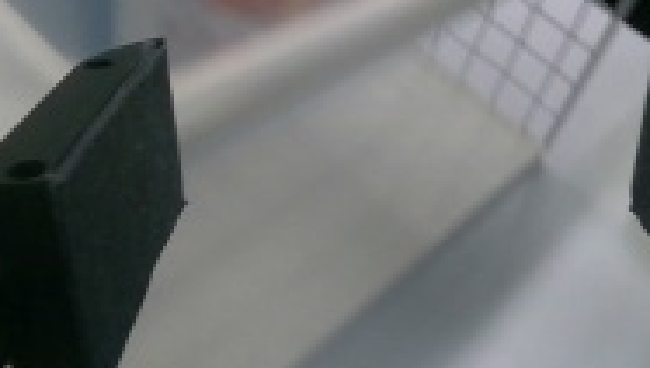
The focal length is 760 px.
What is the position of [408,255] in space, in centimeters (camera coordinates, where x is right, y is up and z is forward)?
(4.2, -3.5, 38.3)

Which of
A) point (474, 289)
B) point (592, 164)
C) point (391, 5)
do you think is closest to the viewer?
point (391, 5)

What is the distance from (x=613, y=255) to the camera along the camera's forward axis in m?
0.427

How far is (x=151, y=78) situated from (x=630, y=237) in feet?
1.310

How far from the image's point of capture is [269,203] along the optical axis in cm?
38.7

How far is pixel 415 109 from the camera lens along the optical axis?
45.2 cm

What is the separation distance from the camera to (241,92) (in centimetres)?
17.0

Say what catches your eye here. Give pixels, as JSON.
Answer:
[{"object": "wire basket", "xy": [568, 29]}]

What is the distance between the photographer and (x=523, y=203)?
1.441ft

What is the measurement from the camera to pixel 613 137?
0.492 meters

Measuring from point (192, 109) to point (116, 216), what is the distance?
0.258 feet

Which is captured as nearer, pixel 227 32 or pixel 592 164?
pixel 227 32

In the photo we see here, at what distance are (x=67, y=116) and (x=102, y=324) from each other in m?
0.023

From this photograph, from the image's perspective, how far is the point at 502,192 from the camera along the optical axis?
0.440m

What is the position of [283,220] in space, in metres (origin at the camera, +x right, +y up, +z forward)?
(-0.020, -0.018, 0.383)

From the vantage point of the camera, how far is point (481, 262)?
407 millimetres

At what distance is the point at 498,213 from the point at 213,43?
289 mm

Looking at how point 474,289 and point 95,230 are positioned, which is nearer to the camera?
point 95,230
